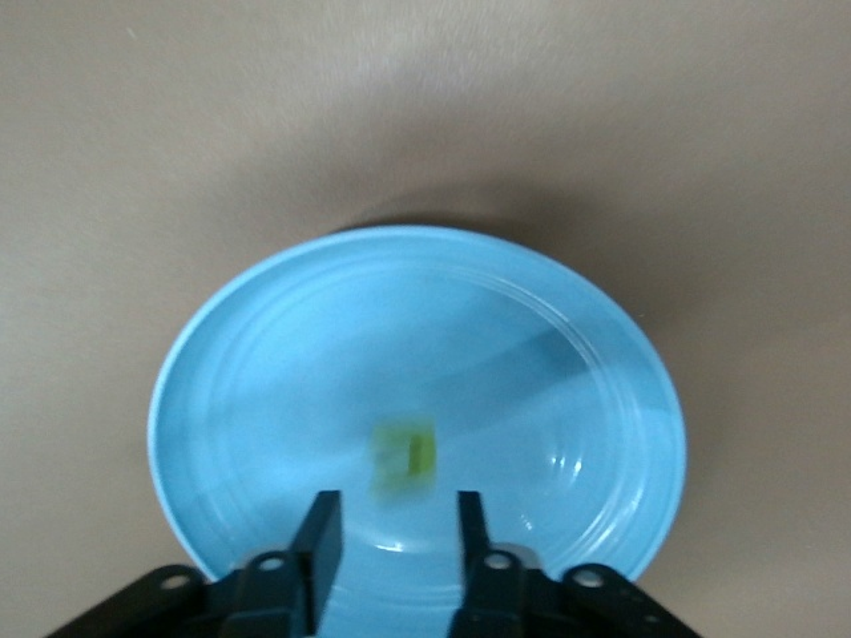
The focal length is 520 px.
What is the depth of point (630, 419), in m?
0.188
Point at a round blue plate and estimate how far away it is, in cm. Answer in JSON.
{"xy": [267, 334], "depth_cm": 18.9}
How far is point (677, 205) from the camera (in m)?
0.173
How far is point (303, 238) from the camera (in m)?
0.182
